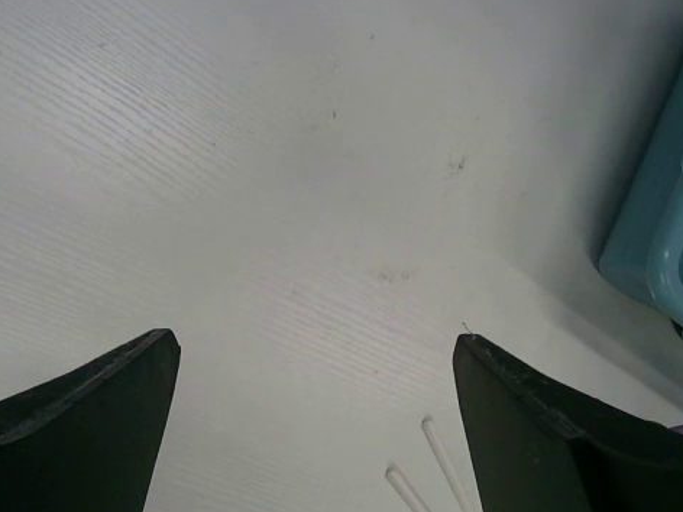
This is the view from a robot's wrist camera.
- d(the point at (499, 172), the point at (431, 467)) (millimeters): 204
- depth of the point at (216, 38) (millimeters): 299
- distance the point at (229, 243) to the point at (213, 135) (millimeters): 58
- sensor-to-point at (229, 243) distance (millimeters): 306
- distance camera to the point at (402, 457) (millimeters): 362
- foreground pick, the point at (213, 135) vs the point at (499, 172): point at (213, 135)
